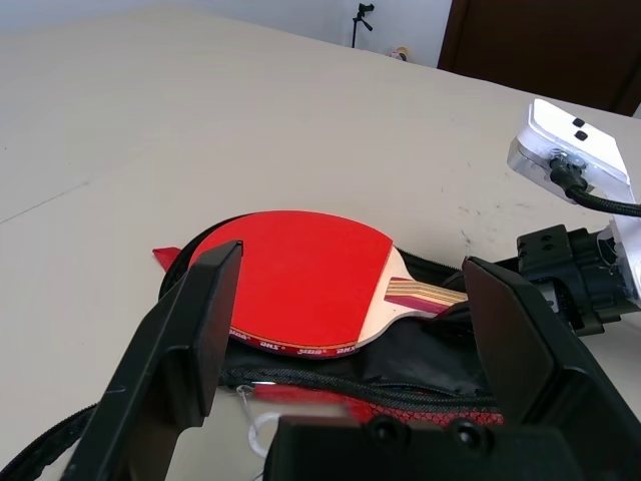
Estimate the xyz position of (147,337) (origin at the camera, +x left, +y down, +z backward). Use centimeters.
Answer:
(3.5, 1.9, -7.9)

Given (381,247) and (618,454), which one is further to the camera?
(381,247)

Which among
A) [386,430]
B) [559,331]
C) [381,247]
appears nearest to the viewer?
[386,430]

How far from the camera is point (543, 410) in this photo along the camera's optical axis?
0.082 m

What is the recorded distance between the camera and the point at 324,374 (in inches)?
9.02

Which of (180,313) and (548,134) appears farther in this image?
(548,134)

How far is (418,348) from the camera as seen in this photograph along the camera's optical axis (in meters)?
0.247

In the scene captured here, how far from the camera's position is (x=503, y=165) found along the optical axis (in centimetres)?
43.4

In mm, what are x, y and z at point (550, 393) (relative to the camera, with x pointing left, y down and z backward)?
(-47, 30, -80)

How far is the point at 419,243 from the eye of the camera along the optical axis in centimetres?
33.4

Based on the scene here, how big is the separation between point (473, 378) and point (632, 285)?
97 millimetres

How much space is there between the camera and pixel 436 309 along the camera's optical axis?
25.5 cm

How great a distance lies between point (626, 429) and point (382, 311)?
0.604 ft

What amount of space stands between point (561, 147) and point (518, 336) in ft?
0.529

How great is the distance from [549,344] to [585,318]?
172mm

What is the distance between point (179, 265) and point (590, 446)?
25.6cm

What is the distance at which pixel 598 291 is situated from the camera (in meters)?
0.215

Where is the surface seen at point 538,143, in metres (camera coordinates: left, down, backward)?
(-0.118, -0.055, -0.214)

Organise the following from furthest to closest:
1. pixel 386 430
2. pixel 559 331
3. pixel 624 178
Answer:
pixel 624 178, pixel 559 331, pixel 386 430

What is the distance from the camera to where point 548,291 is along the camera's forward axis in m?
0.227

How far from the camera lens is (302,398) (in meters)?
0.223

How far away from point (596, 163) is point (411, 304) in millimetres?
129

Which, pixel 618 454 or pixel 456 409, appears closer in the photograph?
pixel 618 454
